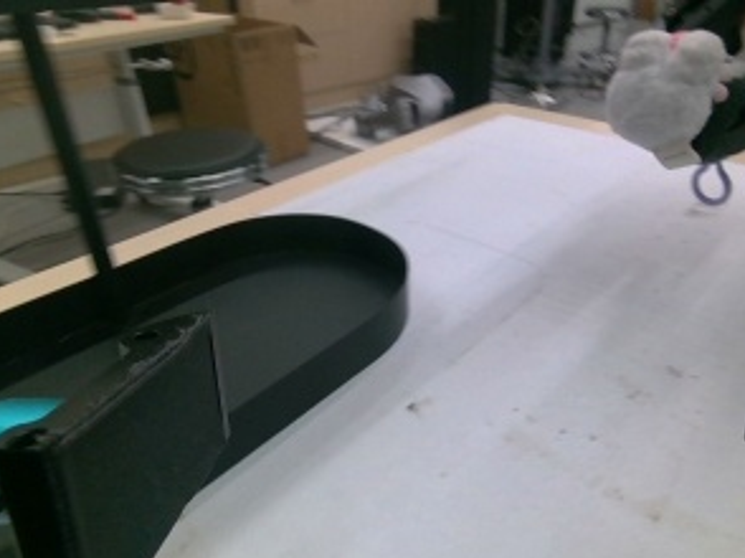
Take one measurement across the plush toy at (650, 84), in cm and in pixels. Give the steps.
True span ≈ 4.7 cm
Edges: (617, 71), (711, 109)
Span in the image = √((711 - 617)² + (109 - 71)²) = 101 px
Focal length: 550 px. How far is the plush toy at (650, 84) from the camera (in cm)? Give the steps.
Distance from the camera = focal length · true span / span in the image = 550 · 4.7 / 101 = 25.6 cm
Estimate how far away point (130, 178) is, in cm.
104.5
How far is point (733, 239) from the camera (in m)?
0.433
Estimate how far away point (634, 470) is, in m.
0.243
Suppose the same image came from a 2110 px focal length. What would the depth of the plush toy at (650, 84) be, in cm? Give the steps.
Distance from the camera = focal length · true span / span in the image = 2110 · 4.7 / 101 = 98.2 cm
